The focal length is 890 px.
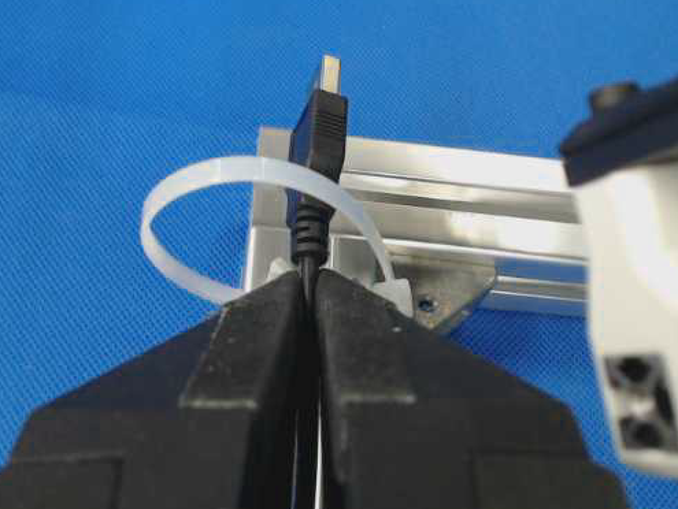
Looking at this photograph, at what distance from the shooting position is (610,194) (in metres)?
0.088

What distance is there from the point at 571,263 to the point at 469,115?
0.240 feet

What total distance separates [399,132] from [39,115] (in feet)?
0.330

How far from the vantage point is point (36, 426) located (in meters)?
0.076

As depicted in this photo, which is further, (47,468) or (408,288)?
(408,288)

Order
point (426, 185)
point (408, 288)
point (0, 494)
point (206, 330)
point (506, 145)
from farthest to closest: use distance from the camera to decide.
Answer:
point (506, 145)
point (426, 185)
point (408, 288)
point (206, 330)
point (0, 494)

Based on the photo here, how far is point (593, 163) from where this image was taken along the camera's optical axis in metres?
0.090

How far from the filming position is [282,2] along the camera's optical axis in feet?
0.908

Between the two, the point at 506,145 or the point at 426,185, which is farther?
the point at 506,145

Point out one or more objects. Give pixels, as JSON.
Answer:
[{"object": "thin black wire", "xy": [312, 246]}]

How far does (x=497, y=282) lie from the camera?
21.9 centimetres

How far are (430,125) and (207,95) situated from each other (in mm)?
65

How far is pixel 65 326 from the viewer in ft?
0.696

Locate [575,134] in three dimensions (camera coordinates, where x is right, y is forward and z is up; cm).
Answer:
(2.4, 9.2, 1.2)

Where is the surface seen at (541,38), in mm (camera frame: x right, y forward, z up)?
(65, 286, 69)

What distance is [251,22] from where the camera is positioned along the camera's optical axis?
270 mm

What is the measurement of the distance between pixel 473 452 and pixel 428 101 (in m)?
0.201

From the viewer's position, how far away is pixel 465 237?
0.680ft
